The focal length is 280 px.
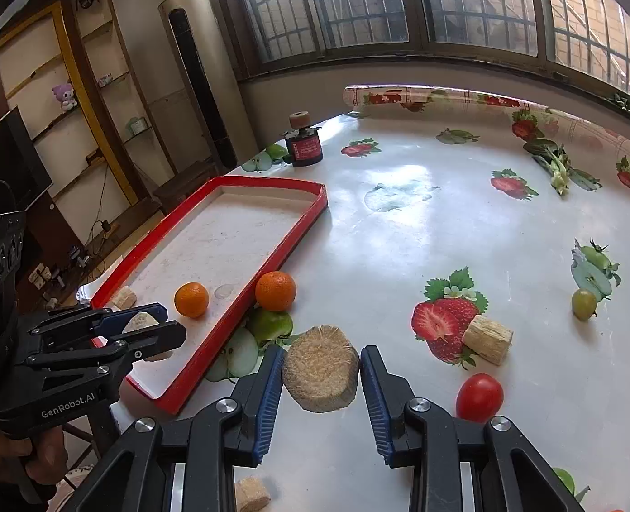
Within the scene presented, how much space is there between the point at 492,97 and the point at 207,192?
0.553 meters

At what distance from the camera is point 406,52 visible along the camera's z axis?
43.83 inches

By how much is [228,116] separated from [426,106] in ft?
5.447

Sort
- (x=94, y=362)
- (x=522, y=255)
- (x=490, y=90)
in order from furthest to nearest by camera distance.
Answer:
(x=490, y=90)
(x=522, y=255)
(x=94, y=362)

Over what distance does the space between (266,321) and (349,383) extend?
151mm

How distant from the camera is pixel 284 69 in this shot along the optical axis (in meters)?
1.570

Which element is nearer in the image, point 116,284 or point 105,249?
point 116,284

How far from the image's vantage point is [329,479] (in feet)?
0.440

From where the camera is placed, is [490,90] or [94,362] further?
[490,90]

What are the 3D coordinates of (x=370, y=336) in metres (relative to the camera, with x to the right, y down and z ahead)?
(0.043, 0.062, 0.208)

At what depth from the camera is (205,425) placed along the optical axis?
0.066m

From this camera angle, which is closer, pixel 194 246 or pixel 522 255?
pixel 522 255

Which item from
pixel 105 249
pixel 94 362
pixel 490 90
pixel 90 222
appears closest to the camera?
pixel 94 362

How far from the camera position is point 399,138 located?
48.6 cm

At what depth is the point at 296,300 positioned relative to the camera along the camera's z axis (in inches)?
9.87

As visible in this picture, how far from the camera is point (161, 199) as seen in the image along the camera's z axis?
4.841ft

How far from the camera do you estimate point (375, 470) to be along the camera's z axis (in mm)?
133

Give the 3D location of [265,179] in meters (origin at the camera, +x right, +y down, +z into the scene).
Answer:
(-0.069, -0.109, 0.378)

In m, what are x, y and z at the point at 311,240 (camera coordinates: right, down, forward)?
(-0.004, -0.018, 0.310)

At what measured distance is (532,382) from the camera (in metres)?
0.142

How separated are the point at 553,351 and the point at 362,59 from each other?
1.577 metres

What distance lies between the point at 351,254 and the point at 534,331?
190mm

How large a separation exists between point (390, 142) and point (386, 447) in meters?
0.510
